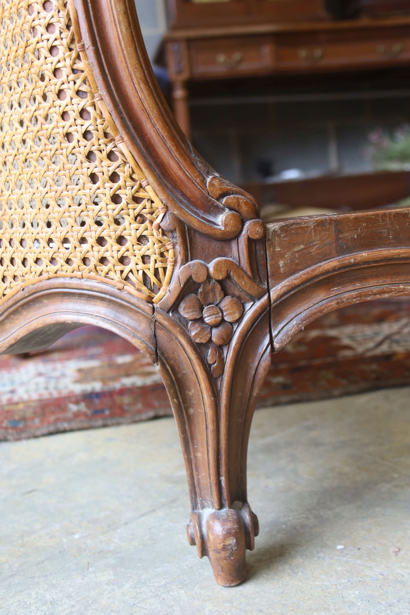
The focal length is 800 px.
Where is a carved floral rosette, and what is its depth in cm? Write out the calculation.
Position in the image: (211, 320)
Edges: (206, 280), (219, 377)
Span in pixels = √((219 - 206)² + (377 - 280)²) = 98 px
True span ≈ 6.1 cm
Depth = focal length × true span / span in pixels = 800 × 6.1 / 98 = 49.8 cm
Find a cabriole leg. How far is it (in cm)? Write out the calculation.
Position in the image: (217, 435)
Edges: (224, 585), (254, 304)
Span in pixels = √((254 - 224)² + (585 - 304)²) = 283 px
True span ≈ 17.7 cm
Depth = focal length × true span / span in pixels = 800 × 17.7 / 283 = 50.0 cm
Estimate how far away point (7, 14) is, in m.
0.51
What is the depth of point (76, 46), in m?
0.49
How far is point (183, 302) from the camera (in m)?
0.49
